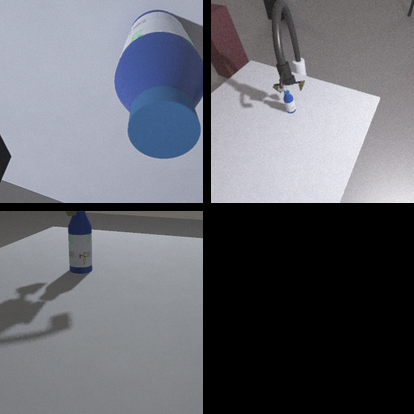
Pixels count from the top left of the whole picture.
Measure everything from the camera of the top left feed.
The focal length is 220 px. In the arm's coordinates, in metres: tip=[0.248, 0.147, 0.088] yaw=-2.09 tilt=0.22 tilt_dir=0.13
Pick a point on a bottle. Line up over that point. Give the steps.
Bottle: at (156, 65)
Spot straight below the gripper: (124, 107)
Error right in the image ~ 0.016 m
Error up in the image ~ 0.033 m
Image right, in the arm's axes = (cos(yaw), sin(yaw)) = (cos(-2.09), sin(-2.09)) = (-0.496, -0.868)
Image up, in the arm's axes = (-sin(yaw), cos(yaw)) = (0.868, -0.496)
Move = error right * image right + error up * image up = 0.016 * (-0.496, -0.868) + 0.033 * (0.868, -0.496) = (0.021, -0.030) m
New position = tip + move = (0.248, 0.147) + (0.021, -0.030) = (0.269, 0.117) m
Distance to move = sqrt(0.021**2 + (-0.030)**2) = 0.037 m
Lined up already (within 0.02 m)? 0.037 >= 0.02, so no
